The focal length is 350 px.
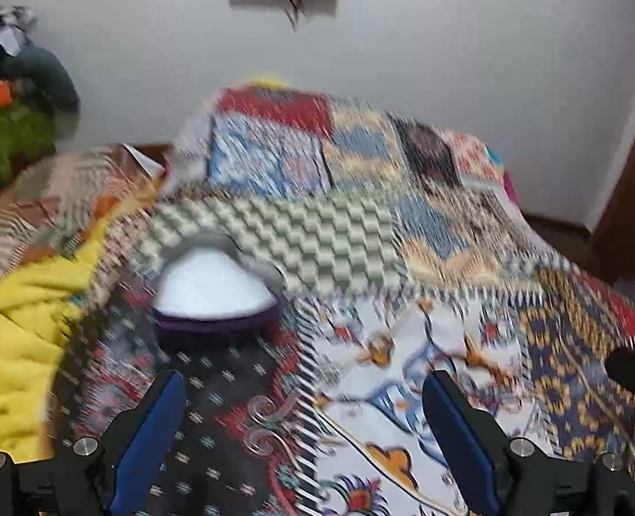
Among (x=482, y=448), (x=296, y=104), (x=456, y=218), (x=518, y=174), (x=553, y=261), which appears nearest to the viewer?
(x=482, y=448)

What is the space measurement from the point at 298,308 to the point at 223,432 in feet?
0.414

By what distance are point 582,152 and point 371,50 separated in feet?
4.497

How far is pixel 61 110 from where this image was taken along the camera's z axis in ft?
3.795

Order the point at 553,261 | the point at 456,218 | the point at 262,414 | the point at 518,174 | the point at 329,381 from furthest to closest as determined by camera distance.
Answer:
1. the point at 518,174
2. the point at 553,261
3. the point at 456,218
4. the point at 329,381
5. the point at 262,414

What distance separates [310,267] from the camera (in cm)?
31.3

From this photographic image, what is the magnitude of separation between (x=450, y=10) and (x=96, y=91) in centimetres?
152.8

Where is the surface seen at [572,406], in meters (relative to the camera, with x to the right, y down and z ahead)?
(0.229, 0.125, 0.229)

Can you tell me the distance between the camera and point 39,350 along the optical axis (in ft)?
0.851

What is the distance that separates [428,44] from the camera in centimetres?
122.7

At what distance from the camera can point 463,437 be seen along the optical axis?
74 mm

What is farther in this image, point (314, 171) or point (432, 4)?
point (432, 4)

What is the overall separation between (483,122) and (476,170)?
94.5 cm

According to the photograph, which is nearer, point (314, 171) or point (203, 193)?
point (203, 193)

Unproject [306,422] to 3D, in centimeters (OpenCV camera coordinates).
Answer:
(-0.6, 9.9, 19.7)

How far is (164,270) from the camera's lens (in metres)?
0.253

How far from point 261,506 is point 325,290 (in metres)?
0.187

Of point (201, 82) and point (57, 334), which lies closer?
point (57, 334)

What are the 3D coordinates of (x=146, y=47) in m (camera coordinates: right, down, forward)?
(-0.676, -0.869, 1.117)

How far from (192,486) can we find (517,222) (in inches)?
28.59

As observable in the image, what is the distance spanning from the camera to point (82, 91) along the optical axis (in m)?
1.160

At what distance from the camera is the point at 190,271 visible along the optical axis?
0.855 ft

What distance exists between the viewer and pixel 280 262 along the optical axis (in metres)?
0.318
